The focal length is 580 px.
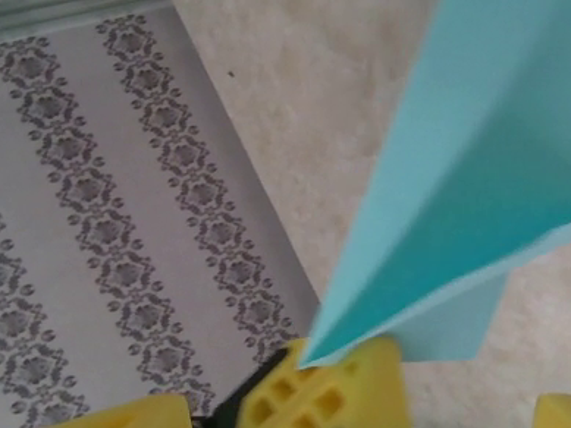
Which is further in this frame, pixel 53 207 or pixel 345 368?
pixel 53 207

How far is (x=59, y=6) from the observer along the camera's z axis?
79.0 centimetres

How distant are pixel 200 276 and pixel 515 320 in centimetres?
45.4

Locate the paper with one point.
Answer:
(549,94)

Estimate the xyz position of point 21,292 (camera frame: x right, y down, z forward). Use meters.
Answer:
(-0.307, 0.092, 0.718)

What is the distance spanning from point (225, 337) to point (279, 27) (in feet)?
1.326

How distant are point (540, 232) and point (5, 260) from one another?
27.09 inches

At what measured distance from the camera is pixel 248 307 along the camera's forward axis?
78.6 centimetres

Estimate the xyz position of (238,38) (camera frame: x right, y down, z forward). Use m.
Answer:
(-0.053, -0.204, 0.677)

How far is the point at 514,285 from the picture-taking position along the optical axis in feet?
1.351

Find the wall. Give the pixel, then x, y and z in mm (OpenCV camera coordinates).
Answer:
(22, 138), at (-324, -94, 758)

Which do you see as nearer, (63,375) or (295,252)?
(63,375)

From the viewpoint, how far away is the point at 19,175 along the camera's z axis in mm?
747

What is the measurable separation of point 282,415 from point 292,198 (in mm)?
512

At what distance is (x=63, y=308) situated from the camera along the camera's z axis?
72.6 centimetres

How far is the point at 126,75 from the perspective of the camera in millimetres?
813

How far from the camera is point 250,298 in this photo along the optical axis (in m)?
0.789

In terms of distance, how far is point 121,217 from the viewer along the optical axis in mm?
769

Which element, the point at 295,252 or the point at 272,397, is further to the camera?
the point at 295,252
